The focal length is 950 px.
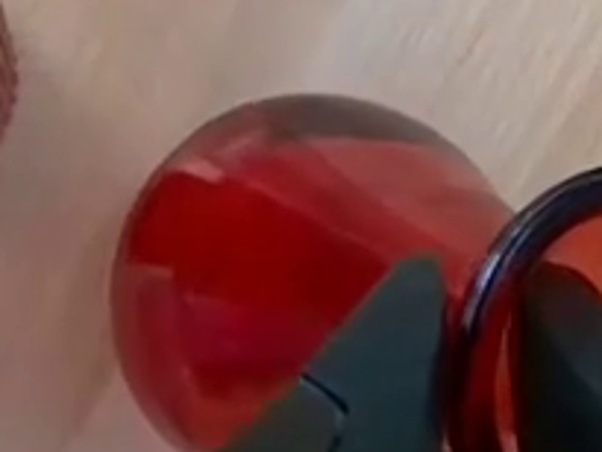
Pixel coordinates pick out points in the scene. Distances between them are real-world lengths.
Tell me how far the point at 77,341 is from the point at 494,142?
0.313 ft

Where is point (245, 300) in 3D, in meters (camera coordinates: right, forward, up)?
(-0.007, 0.133, -0.010)

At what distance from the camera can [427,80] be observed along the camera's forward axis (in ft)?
0.67

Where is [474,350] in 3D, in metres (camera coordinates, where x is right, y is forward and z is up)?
(0.017, 0.092, -0.012)

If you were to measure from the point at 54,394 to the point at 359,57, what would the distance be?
0.09 m

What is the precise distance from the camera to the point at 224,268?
0.14 meters

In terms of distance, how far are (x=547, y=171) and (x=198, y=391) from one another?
0.340ft

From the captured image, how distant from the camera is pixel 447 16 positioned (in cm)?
20.5

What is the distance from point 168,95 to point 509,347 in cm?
11.6

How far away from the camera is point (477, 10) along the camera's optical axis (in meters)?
0.21

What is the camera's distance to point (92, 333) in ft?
0.62

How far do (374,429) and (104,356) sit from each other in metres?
0.13

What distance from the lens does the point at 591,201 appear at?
0.310 feet

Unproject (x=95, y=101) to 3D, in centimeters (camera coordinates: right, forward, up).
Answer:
(-4.0, 19.0, 2.5)

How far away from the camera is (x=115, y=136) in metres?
0.19

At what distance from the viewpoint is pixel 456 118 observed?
0.20 meters

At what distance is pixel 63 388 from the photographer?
0.19 meters
